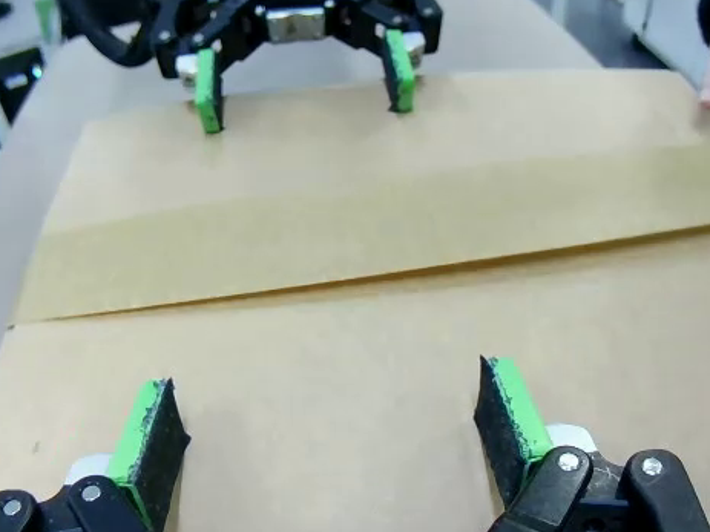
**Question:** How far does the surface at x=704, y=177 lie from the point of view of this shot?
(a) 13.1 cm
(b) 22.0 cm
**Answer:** b

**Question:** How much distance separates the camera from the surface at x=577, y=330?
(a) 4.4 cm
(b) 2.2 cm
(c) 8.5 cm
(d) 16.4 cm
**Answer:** d

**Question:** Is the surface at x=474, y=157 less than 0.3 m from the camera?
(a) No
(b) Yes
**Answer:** b

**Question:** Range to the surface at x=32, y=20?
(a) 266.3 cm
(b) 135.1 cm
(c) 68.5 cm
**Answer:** a

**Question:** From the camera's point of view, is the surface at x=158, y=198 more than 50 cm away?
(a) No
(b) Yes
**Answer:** a

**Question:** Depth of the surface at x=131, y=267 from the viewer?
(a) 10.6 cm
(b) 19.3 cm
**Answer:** b

